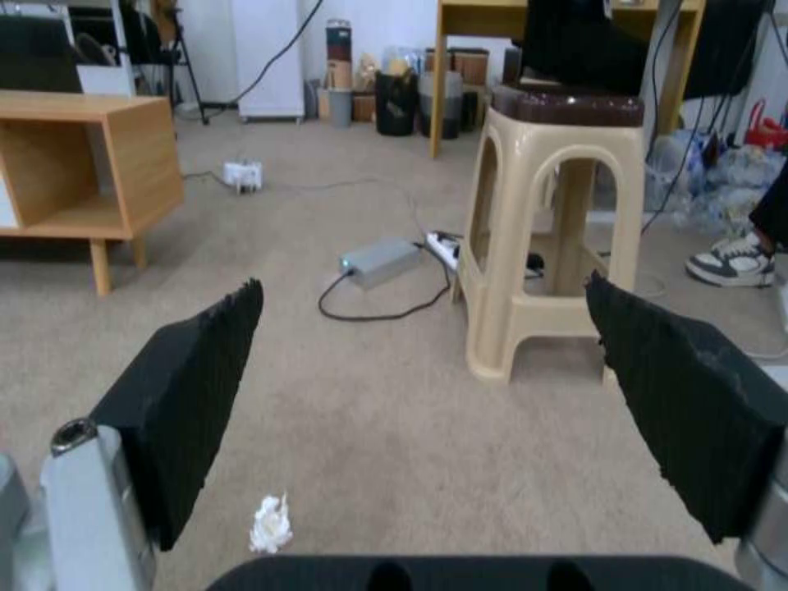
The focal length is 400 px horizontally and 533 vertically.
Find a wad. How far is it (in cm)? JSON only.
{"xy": [272, 524], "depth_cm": 58.8}
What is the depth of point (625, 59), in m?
1.621
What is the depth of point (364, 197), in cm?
194.2
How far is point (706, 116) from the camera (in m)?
3.189
